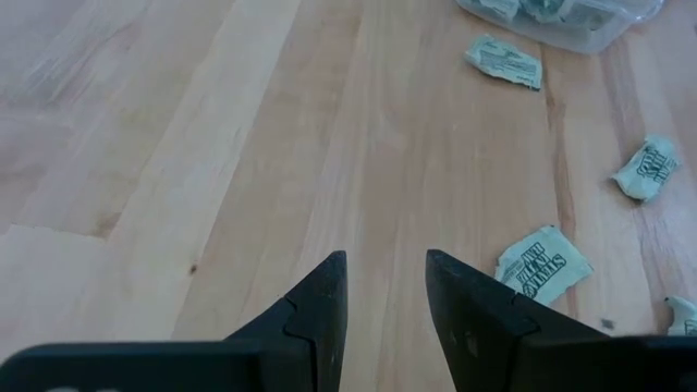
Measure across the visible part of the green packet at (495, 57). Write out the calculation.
Actual size ~ 5.3 cm
Endpoints: (471, 48), (541, 76)
Size in the image = sqrt((541 - 471)**2 + (76 - 48)**2) = 75 px
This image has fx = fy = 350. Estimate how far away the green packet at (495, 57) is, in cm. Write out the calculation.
Distance = focal length * actual size / size in the image = 350 * 5.3 / 75 = 24.7 cm
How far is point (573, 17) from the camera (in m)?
0.265
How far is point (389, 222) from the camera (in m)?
0.189
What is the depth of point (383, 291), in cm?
17.3
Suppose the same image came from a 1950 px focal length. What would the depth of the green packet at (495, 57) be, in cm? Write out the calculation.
Distance = focal length * actual size / size in the image = 1950 * 5.3 / 75 = 137.8 cm
